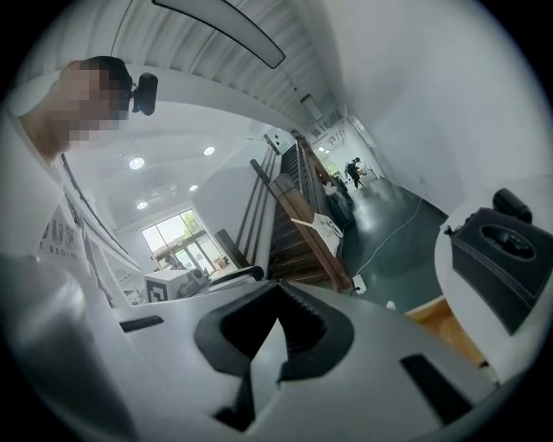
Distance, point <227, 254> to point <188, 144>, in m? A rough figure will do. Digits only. 4.9
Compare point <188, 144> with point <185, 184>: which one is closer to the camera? point <188, 144>
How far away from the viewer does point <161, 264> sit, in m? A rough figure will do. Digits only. 5.1
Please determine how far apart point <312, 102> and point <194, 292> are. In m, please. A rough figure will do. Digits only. 2.7
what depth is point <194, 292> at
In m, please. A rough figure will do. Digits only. 0.2
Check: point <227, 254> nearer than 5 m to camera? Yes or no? Yes
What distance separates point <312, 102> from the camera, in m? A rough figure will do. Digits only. 1.8
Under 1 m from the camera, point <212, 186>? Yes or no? No
